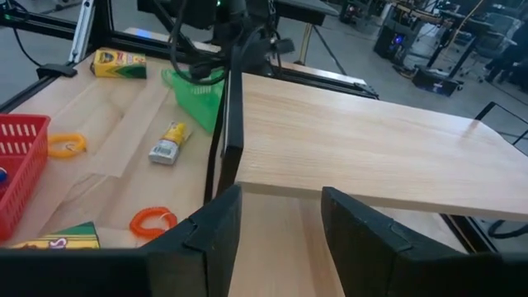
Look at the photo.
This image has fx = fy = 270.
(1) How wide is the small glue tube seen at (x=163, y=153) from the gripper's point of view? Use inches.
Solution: 1.2 in.
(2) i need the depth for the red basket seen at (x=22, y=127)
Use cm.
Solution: 32.5 cm.
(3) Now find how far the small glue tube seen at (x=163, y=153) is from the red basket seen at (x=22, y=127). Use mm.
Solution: 167 mm.
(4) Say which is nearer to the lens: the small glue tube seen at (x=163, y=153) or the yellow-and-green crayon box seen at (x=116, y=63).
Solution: The small glue tube.
